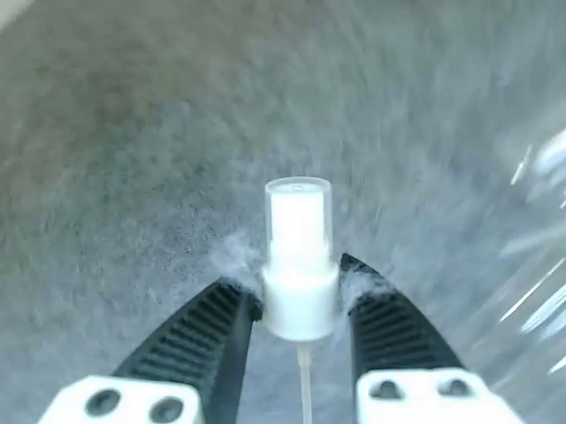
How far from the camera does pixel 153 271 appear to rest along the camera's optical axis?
0.255m

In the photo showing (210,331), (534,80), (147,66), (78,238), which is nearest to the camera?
(210,331)

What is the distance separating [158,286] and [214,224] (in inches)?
2.25

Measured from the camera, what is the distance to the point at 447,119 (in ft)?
0.626

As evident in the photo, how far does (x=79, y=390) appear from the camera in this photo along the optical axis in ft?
0.245

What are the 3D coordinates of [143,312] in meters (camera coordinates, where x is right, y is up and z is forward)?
(-0.090, -0.065, 0.258)

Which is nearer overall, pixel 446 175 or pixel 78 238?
pixel 446 175

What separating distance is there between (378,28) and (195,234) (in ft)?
0.498

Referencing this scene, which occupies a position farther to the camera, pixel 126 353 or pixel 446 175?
pixel 126 353

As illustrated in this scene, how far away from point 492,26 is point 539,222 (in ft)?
0.299

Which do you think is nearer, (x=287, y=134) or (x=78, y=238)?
(x=287, y=134)

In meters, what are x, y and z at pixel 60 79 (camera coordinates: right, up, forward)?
(-0.152, 0.091, 0.273)

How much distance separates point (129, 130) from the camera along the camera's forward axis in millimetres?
256

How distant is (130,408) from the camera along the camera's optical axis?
0.234 ft

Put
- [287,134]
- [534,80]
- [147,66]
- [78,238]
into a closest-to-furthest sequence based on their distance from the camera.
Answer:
[534,80] < [287,134] < [147,66] < [78,238]

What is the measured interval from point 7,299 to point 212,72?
0.762 feet

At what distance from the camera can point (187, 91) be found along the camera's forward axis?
23.9cm

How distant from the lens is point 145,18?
0.246m

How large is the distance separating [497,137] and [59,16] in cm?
28.2

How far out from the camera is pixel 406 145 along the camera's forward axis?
0.198m

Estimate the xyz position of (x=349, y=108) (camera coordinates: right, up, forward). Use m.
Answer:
(0.034, 0.054, 0.206)

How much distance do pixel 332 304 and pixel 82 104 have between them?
237 millimetres

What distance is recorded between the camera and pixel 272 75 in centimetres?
22.0
